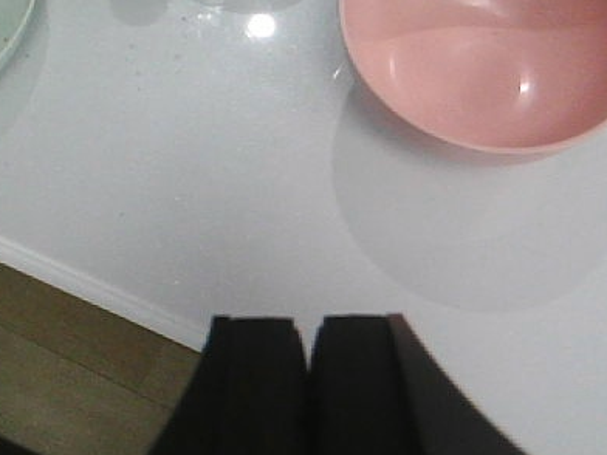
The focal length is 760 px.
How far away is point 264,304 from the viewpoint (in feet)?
1.10

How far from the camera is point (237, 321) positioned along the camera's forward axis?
0.366 ft

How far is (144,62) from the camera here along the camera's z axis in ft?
1.22

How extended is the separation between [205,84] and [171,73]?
1.8 cm

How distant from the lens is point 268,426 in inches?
3.48

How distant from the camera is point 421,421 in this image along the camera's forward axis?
0.09 m

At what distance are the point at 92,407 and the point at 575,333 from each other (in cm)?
86.2

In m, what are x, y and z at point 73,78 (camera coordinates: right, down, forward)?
(-0.112, -0.073, 0.366)

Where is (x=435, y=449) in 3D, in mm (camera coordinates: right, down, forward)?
(14, 23, 81)

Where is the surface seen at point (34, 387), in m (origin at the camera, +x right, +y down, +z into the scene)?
(-0.371, 0.220, 1.076)

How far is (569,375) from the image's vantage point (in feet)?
1.09

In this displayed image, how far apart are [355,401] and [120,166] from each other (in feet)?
0.91

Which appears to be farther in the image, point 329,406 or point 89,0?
point 89,0

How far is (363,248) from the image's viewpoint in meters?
0.35

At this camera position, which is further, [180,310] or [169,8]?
[169,8]

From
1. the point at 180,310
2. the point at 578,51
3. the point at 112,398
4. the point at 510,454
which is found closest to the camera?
the point at 510,454

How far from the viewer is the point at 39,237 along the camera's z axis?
34.0cm

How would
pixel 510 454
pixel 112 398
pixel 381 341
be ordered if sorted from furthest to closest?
pixel 112 398
pixel 381 341
pixel 510 454

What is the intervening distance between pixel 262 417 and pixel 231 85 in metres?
0.30

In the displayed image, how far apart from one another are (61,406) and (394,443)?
1.06 metres

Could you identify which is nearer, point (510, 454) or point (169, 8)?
point (510, 454)

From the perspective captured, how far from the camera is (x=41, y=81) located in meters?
0.36

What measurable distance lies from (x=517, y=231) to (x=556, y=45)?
94 mm
